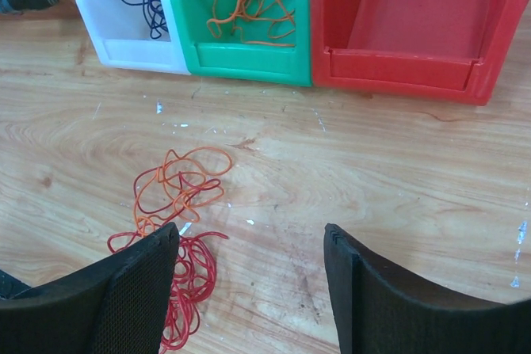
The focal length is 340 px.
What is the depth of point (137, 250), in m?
0.11
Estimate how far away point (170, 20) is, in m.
0.29
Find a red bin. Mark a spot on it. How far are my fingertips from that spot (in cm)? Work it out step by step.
Where the fingertips would meet: pixel (251, 233), depth ≈ 14.9 cm
Red bin: pixel (381, 55), depth ≈ 23.0 cm
Forward = object depth - fingertip depth = 23.0 - 14.9 = 8.1 cm
Right of the fingertips ≈ 8.5 cm
Down from the fingertips ≈ -11.0 cm
Straight-line distance = √(forward² + right² + down²) = √(8.1² + 8.5² + (-11.0)²) = 16.1 cm
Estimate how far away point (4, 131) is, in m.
0.46
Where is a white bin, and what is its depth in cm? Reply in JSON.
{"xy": [118, 28], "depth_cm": 35.8}
